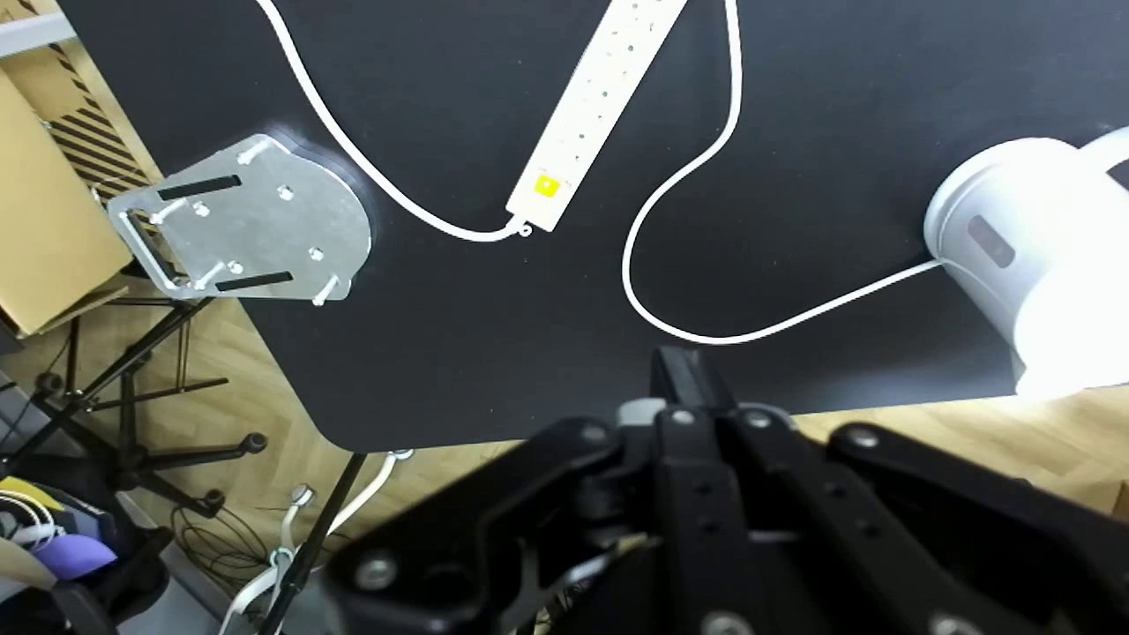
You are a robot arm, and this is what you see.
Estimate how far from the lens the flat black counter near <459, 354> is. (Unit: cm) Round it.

78 centimeters.

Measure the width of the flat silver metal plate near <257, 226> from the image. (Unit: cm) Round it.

17 centimeters.

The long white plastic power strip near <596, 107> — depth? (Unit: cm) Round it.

56 centimeters.

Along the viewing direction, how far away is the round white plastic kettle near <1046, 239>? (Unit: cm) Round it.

46 centimeters.

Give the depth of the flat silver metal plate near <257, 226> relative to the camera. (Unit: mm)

688 millimeters.

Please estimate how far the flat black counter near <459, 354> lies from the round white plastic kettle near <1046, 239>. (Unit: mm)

574 millimeters.

